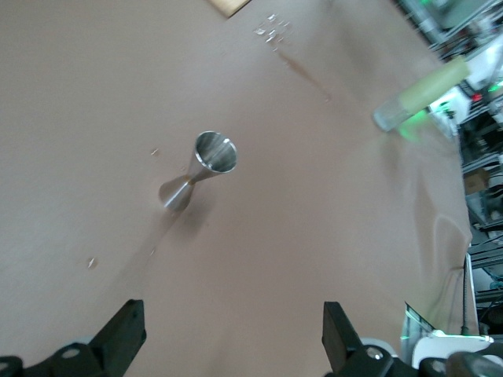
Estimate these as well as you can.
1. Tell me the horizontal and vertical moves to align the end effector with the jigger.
Left: 3.2 centimeters / up: 8.3 centimeters
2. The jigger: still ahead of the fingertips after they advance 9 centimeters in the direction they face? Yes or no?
Yes
